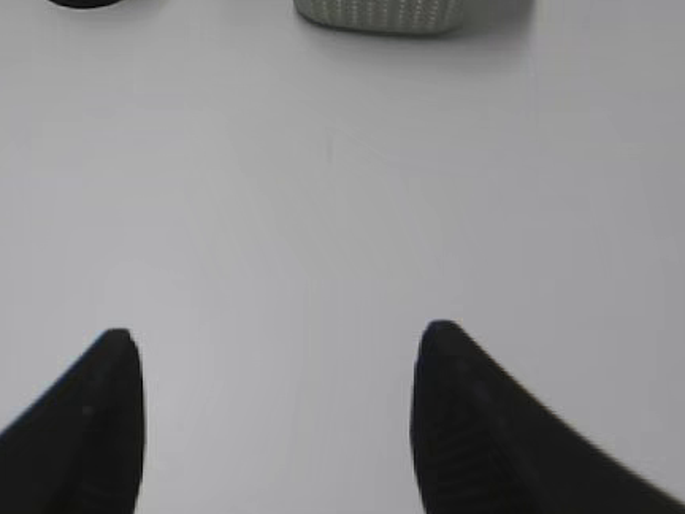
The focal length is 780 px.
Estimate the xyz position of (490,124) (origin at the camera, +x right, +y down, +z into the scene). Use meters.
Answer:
(0.088, -0.079, 0.468)

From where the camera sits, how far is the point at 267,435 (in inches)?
13.97

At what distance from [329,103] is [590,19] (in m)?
0.188

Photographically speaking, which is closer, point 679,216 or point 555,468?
point 555,468

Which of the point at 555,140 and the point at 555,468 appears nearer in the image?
the point at 555,468

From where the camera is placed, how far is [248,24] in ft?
1.694

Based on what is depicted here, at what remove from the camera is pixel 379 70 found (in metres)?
0.494

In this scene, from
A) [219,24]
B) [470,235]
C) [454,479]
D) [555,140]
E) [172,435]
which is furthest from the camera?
[219,24]

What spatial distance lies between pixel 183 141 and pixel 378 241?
0.134 meters

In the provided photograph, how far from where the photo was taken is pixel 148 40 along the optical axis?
50.6cm

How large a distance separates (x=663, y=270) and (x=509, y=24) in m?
0.200

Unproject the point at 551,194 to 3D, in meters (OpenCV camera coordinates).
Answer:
(0.115, -0.035, 0.439)

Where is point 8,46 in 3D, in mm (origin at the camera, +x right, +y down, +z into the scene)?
(-221, -139, 500)

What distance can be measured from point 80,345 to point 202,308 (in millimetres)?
62

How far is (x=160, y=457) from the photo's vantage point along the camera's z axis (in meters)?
0.347

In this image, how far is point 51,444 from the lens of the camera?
8.4cm

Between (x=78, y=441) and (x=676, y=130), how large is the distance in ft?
1.482

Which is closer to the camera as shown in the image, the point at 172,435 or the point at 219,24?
the point at 172,435

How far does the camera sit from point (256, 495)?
0.340 metres

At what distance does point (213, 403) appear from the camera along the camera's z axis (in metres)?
0.363

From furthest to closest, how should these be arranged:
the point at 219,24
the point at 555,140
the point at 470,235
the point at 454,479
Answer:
the point at 219,24 > the point at 555,140 > the point at 470,235 > the point at 454,479

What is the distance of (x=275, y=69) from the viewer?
0.493 meters

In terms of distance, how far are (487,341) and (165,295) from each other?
0.162 m
